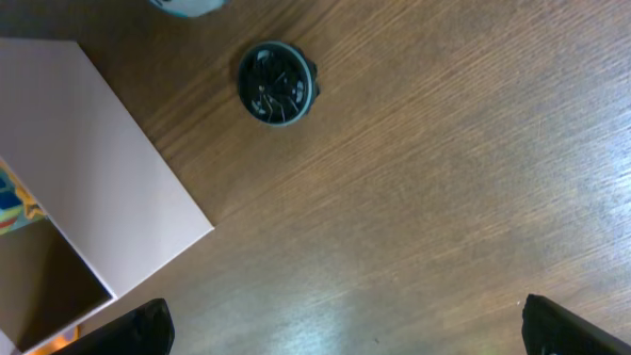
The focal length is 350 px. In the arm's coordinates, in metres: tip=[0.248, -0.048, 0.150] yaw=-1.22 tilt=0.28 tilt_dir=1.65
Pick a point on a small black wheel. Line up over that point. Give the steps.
Small black wheel: pixel (278, 74)
Spot straight below the gripper: (401, 163)
Error right in the picture: about -0.079 m
Error up in the picture: about 0.059 m
Picture right, in the arm's axes = (cos(yaw), sin(yaw)) = (cos(-1.22), sin(-1.22)) = (0.344, -0.939)
Picture up, in the arm's axes = (-sin(yaw), cos(yaw)) = (0.939, 0.344)
Move = error right * picture right + error up * picture up = -0.079 * (0.344, -0.939) + 0.059 * (0.939, 0.344) = (0.028, 0.094) m
Goal = tip + move = (0.248, -0.048) + (0.028, 0.094) = (0.276, 0.046) m
Length of the move = sqrt(0.028^2 + 0.094^2) = 0.098 m
Already lined up (within 0.02 m)? 0.098 >= 0.02, so no
